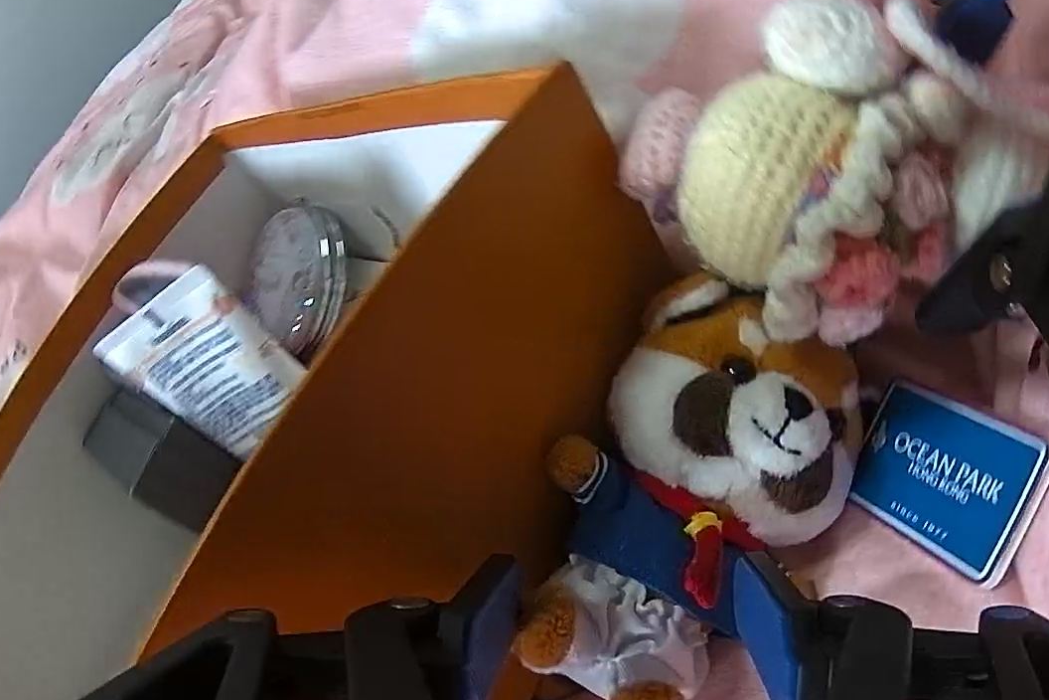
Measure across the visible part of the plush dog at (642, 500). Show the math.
Physical size ~ 5.8 cm
Edge pixels: (548, 470), (779, 544)
Apparent size = sqrt((779 - 548)**2 + (544 - 470)**2) = 243 px
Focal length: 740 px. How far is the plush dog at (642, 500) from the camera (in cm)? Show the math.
Distance = focal length * physical size / apparent size = 740 * 5.8 / 243 = 17.7 cm
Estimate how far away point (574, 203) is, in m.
0.181
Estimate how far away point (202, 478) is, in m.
0.244
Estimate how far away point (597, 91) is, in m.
0.208
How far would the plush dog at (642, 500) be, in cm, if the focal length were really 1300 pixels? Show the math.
Distance = focal length * physical size / apparent size = 1300 * 5.8 / 243 = 31.0 cm
